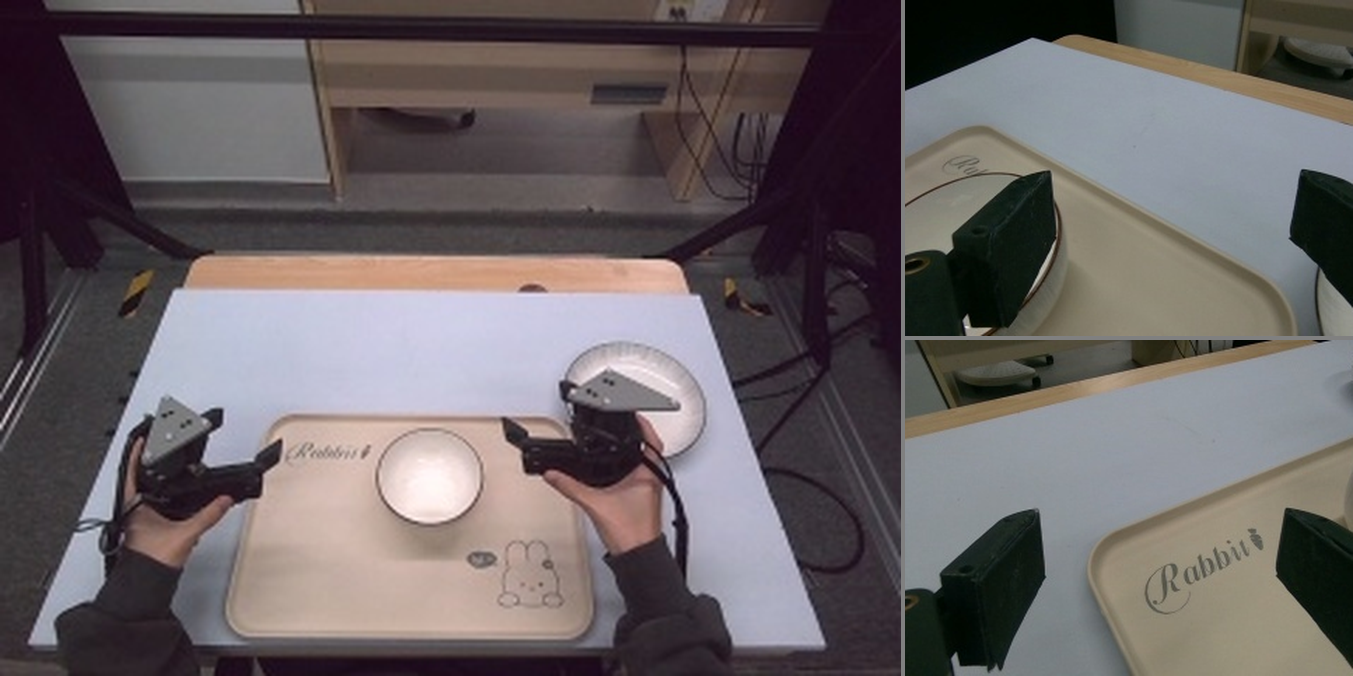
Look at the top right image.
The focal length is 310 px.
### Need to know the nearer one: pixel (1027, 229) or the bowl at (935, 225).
pixel (1027, 229)

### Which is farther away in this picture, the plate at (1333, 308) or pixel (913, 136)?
pixel (913, 136)

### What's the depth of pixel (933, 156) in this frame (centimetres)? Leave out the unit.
34.0

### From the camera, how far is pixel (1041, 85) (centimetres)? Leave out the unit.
44.6

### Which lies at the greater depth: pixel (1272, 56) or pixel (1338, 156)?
pixel (1272, 56)

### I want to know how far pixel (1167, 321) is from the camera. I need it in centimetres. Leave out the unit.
18.9

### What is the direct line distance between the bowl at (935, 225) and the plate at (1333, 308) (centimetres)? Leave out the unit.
24.9

